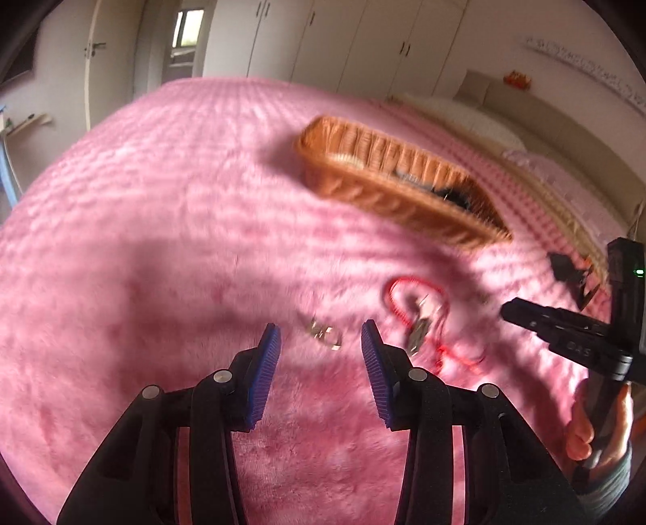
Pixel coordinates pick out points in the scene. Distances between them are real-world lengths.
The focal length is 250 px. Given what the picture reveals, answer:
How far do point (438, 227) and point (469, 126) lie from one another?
41.12 inches

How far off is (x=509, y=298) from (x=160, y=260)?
376 mm

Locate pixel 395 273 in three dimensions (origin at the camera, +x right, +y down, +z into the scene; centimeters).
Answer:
(6.6, 0.6, 22.1)

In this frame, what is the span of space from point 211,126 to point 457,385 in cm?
50.0

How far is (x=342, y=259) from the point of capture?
21.5 cm

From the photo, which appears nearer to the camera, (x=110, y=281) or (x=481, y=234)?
(x=110, y=281)

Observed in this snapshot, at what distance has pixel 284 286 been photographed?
177 millimetres

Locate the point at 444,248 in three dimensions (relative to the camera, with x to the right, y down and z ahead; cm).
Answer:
(15.0, -2.4, 28.1)

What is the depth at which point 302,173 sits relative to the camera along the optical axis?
0.30 metres

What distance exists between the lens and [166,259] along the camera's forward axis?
0.16 metres

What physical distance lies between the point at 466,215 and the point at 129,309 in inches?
12.17

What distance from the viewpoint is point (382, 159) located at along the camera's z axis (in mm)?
360

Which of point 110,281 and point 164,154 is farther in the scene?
point 164,154

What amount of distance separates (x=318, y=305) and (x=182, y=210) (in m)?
0.15

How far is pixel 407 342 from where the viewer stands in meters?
0.17

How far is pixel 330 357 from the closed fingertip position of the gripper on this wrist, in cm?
2.9

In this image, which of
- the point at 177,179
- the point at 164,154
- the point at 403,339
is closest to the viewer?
the point at 403,339

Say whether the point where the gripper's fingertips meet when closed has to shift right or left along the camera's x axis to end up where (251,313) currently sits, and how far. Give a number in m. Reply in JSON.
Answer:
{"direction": "left", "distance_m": 0.046}

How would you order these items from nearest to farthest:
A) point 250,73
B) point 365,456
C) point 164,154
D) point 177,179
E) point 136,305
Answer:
point 365,456, point 136,305, point 177,179, point 164,154, point 250,73

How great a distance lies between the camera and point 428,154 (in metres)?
0.35

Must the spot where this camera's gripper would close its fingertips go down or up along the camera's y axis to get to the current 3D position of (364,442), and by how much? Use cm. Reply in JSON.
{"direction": "down", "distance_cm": 6.4}

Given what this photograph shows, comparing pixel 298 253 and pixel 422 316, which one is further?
pixel 298 253

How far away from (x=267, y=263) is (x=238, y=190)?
106mm

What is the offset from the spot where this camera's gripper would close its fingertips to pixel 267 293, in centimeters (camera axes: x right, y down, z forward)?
(-3.9, -1.7, 3.9)

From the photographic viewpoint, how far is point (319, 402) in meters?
0.13

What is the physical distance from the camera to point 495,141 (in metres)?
0.80

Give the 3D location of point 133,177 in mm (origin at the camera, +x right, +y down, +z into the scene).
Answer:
(-222, -105, 215)
